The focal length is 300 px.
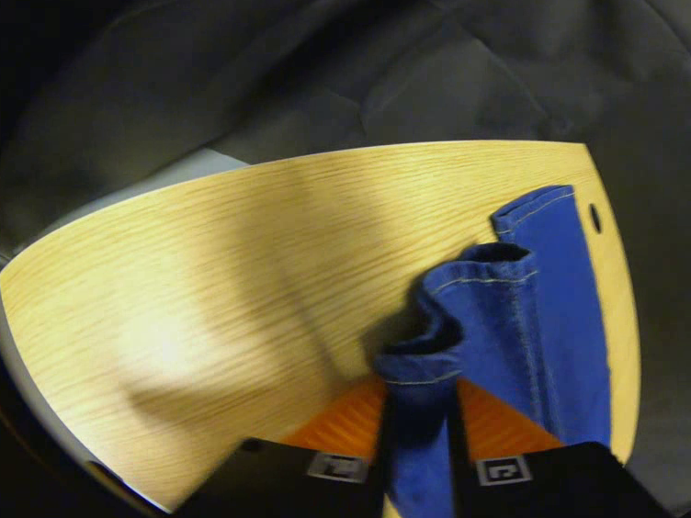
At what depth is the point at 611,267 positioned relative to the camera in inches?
14.54

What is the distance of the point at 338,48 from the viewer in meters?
0.528

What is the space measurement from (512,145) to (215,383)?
14.00 inches

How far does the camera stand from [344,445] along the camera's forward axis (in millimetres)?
81

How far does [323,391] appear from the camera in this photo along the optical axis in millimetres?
138

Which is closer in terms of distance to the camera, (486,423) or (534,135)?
(486,423)

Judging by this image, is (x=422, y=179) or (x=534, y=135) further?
(x=534, y=135)

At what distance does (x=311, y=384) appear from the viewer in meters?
0.137

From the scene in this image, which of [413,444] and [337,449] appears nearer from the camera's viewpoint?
[337,449]

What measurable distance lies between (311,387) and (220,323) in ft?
0.185

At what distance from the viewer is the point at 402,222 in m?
0.180

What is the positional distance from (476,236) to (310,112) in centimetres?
79.9

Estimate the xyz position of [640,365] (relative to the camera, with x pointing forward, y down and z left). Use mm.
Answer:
(427, 342, -748)

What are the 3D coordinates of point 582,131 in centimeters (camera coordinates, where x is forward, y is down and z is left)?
(40.2, -30.9, -45.9)

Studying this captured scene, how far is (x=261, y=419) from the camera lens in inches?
4.77

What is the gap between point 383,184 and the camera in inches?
7.09

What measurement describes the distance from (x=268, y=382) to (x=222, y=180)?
113 millimetres

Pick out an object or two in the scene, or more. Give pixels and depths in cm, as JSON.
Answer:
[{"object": "bunched cuffs", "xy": [473, 307], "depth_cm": 17.8}]
